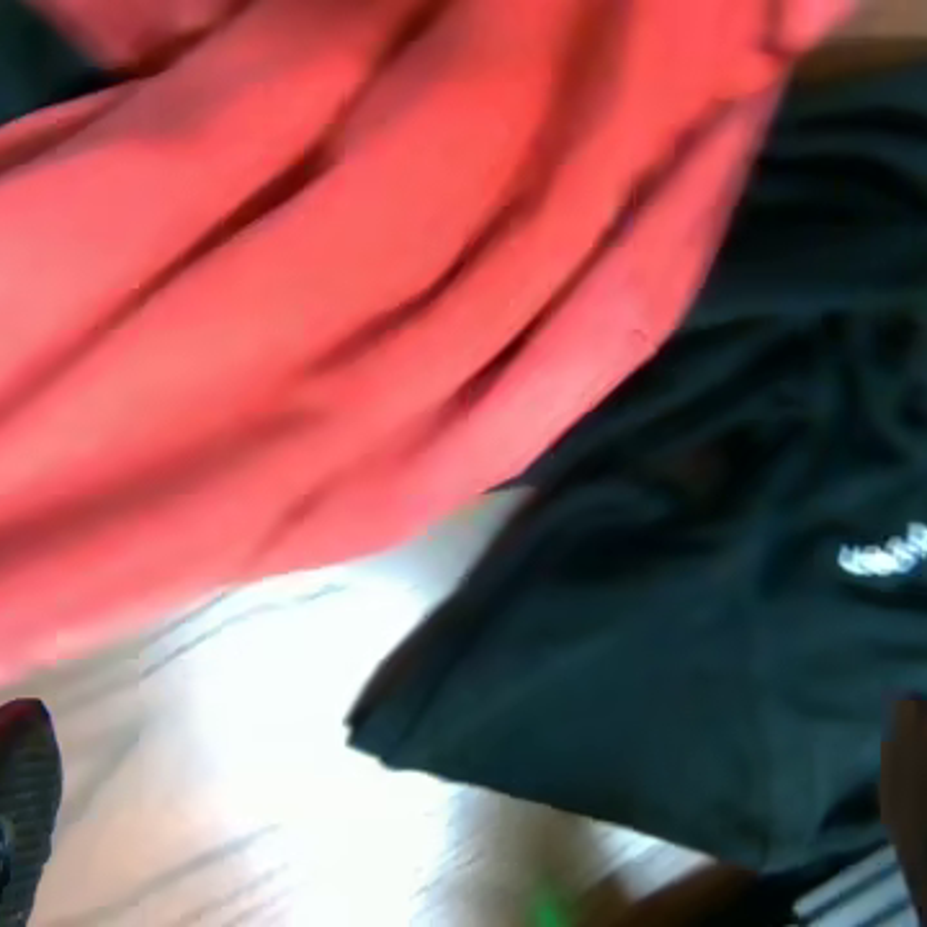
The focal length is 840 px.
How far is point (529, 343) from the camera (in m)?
0.264
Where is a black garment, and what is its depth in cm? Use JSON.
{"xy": [923, 487], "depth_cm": 29.2}
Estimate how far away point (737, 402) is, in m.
0.282
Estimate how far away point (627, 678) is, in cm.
31.0
